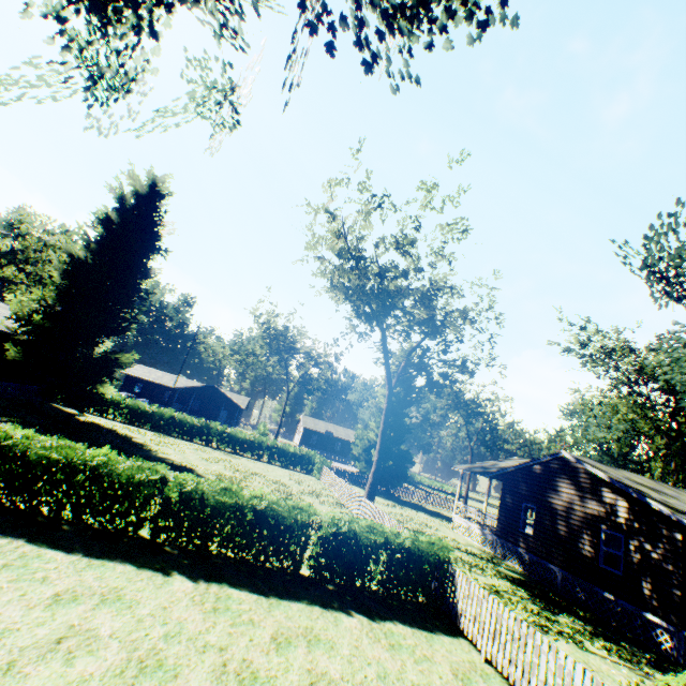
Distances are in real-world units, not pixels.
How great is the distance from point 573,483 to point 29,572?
2138 cm

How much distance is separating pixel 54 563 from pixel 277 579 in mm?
5067

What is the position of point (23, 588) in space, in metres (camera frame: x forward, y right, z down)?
(6.02, -5.61, 4.31)

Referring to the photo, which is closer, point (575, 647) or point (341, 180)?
point (575, 647)

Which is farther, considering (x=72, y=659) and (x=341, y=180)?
(x=341, y=180)

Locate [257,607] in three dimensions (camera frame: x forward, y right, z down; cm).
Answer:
(764, -190, 589)

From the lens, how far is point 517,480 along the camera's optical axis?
2150 cm

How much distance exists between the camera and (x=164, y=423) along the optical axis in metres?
32.2

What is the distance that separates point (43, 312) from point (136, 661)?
26.1 m

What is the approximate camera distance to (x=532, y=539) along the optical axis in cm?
1908

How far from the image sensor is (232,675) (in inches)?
215

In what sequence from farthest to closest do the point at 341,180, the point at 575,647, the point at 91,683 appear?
the point at 341,180, the point at 575,647, the point at 91,683

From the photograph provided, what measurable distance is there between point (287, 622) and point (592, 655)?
9.96 m

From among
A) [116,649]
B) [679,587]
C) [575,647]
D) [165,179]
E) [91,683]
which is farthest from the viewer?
[165,179]

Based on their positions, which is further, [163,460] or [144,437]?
[144,437]

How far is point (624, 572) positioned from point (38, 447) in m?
21.5

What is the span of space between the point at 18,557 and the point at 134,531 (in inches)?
94.5

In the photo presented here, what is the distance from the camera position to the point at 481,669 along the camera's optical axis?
25.7ft

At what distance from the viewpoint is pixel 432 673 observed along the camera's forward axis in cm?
712

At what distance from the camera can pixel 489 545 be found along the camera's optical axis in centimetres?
2400

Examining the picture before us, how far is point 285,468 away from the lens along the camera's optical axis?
32.5 metres

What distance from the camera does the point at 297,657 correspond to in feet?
20.9

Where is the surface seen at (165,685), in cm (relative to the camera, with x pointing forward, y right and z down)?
(493, -255, 492)
